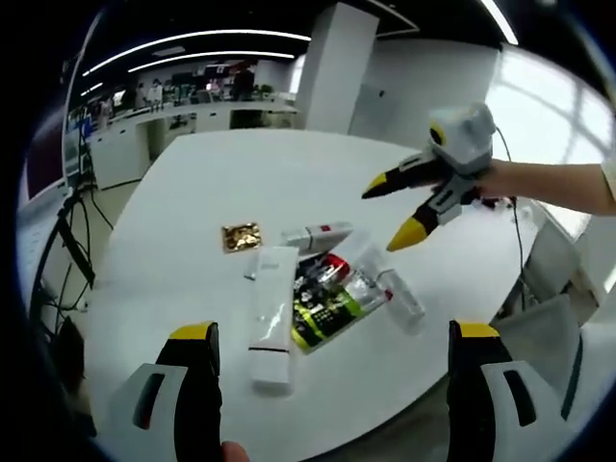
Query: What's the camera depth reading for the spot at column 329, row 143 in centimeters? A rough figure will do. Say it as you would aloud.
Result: Eighty-nine centimetres
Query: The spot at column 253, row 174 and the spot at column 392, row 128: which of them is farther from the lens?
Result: The spot at column 392, row 128
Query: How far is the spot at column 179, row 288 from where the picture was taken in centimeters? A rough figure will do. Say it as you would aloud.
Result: Twenty-one centimetres
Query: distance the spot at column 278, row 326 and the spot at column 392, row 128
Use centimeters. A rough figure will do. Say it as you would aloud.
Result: Three hundred fifteen centimetres
